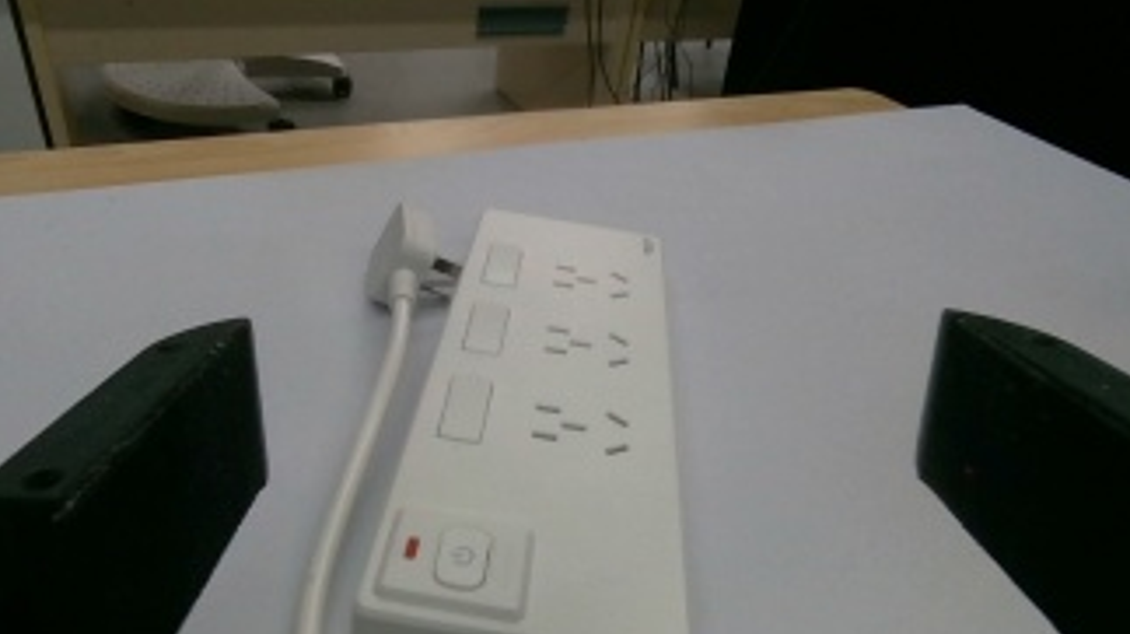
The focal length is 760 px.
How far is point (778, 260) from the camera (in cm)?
40.2
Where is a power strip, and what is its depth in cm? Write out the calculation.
Location: (537, 446)
Opposite edges: (413, 427), (678, 494)
Size in pixels = √((678 - 413)² + (494 - 427)²) = 273 px
Real size ≈ 8.3 cm
Distance = focal length × real size / size in pixels = 760 × 8.3 / 273 = 23.1 cm
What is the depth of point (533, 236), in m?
0.342
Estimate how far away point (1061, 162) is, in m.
0.582
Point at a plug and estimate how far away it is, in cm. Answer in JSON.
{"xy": [400, 264], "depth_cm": 30.9}
